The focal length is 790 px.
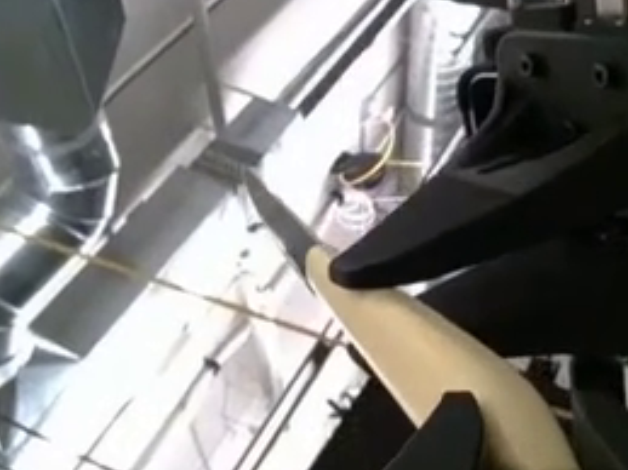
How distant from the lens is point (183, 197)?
3740mm

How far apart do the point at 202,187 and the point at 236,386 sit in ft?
3.273

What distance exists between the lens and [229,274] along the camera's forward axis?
154.29 inches

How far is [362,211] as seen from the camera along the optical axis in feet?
15.238

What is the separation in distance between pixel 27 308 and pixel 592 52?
2.846 metres

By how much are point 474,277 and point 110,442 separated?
365.3 cm

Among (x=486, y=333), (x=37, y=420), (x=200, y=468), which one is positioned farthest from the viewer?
(x=200, y=468)

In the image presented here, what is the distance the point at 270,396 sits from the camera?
3988 mm

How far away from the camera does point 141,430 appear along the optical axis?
12.198ft

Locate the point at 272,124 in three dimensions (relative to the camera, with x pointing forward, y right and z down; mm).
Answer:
(3948, -181, -531)

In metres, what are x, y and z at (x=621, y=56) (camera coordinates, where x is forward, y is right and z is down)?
(0.152, 0.062, -0.036)

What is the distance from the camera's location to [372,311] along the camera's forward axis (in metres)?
0.136

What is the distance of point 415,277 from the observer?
0.482 feet

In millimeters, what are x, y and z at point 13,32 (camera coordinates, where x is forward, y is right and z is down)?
(2205, -756, -516)

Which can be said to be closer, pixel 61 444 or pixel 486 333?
pixel 486 333

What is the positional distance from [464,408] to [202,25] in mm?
3495

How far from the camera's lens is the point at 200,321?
3859mm

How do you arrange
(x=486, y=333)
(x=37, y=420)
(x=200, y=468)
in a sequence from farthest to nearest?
1. (x=200, y=468)
2. (x=37, y=420)
3. (x=486, y=333)

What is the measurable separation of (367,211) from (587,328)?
453.1 centimetres

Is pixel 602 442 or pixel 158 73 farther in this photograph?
pixel 158 73

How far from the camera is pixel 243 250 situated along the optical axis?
3.973 metres

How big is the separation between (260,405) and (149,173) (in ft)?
4.093
